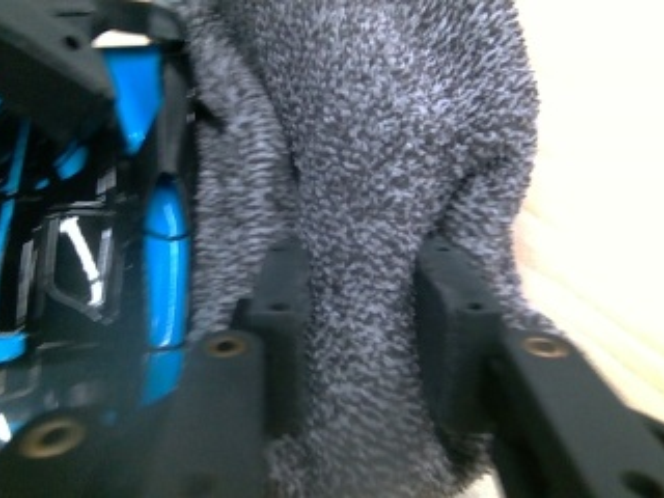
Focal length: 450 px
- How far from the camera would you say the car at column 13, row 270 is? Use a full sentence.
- In this image, the depth of the car at column 13, row 270 is roughly 8.5 centimetres.
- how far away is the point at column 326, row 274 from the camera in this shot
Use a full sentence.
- The point at column 326, row 274 is at a depth of 8.8 centimetres.
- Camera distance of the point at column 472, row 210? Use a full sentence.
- The distance from the camera to the point at column 472, row 210 comes out to 9.5 centimetres.
